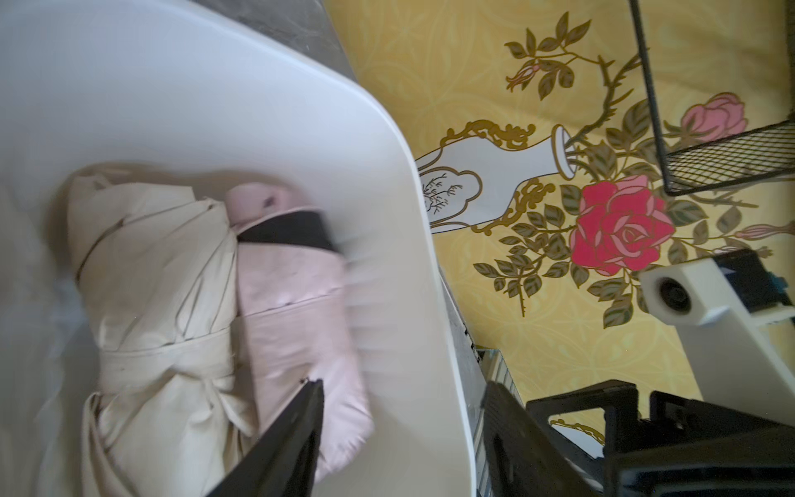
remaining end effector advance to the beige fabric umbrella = 0.4 in
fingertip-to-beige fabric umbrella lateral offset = 3.9 in to the left
